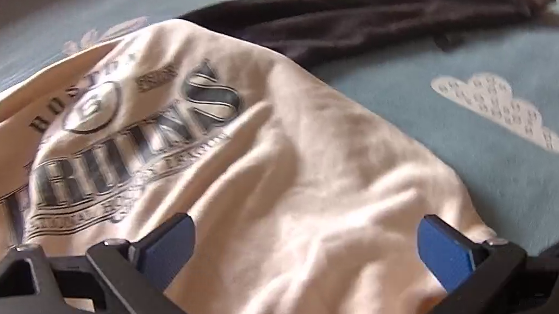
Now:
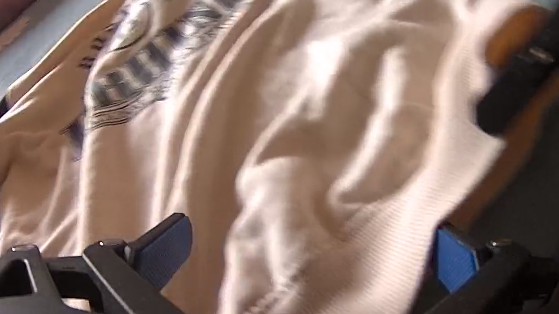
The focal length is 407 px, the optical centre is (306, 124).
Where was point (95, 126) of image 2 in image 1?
[35, 232]
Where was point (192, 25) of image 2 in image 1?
[160, 137]
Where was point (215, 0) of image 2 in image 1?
[191, 113]
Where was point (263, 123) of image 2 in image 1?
[220, 310]
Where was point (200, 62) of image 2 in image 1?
[161, 198]
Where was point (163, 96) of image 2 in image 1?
[115, 217]
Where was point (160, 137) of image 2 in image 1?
hidden
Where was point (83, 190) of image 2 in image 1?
hidden
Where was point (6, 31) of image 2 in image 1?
out of view
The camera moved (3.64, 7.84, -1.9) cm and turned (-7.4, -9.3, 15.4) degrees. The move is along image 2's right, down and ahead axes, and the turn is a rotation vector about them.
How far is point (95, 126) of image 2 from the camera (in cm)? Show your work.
In image 1: (35, 232)
Lens distortion: too large to triangulate
Estimated depth ≈ 26.8 cm
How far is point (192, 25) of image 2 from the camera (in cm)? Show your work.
In image 1: (160, 137)
Lens distortion: too large to triangulate
Estimated depth ≈ 33.1 cm
